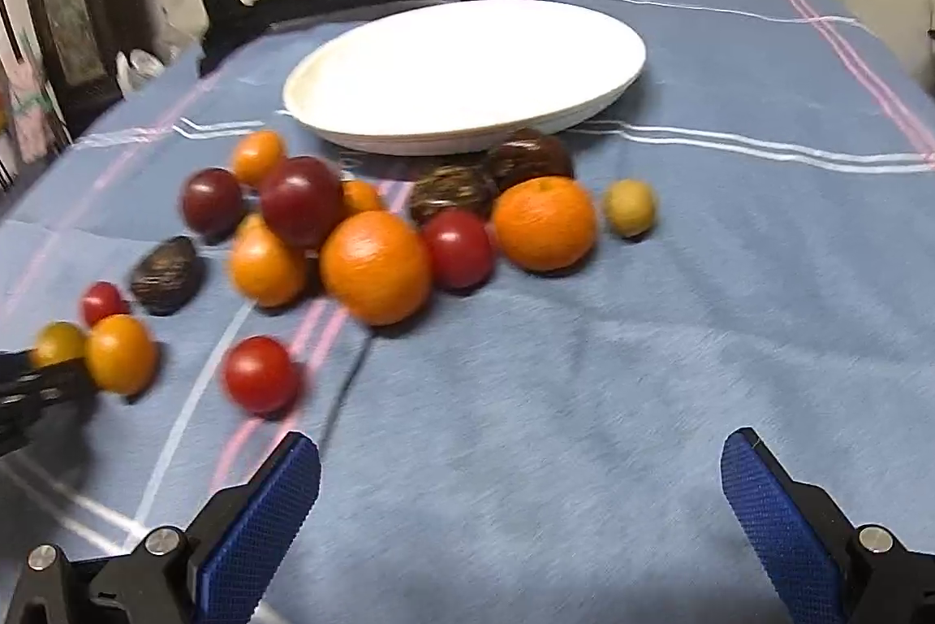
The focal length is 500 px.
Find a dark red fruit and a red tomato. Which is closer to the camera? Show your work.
Dark red fruit: pixel (301, 197), depth ~ 18.1 cm
Red tomato: pixel (459, 241), depth ~ 20.5 cm
Depths: 18.1 < 20.5
Closer: dark red fruit
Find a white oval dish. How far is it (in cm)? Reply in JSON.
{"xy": [441, 80], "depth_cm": 35.4}
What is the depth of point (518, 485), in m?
0.155
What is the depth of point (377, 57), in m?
0.386
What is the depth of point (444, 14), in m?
0.408
